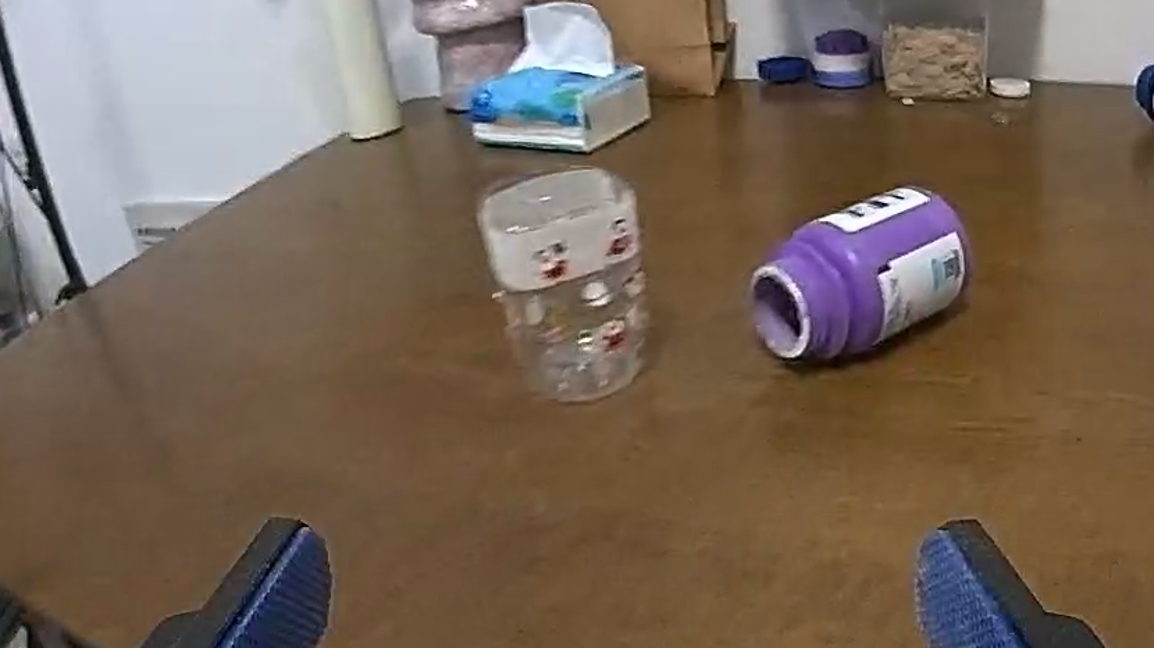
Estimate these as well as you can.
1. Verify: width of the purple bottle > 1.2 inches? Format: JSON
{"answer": true}
